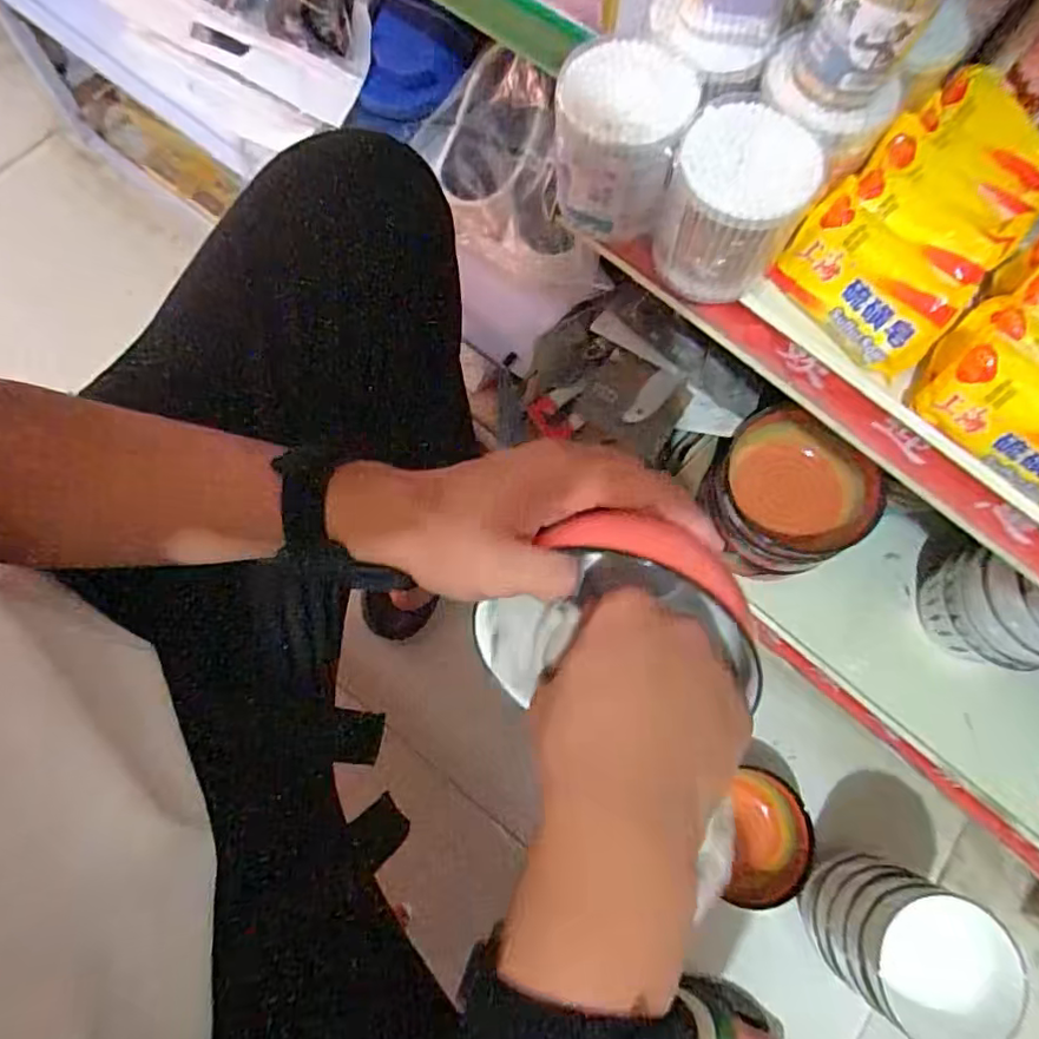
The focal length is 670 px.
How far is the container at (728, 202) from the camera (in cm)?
36.1
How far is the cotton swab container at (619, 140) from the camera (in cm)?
36.5
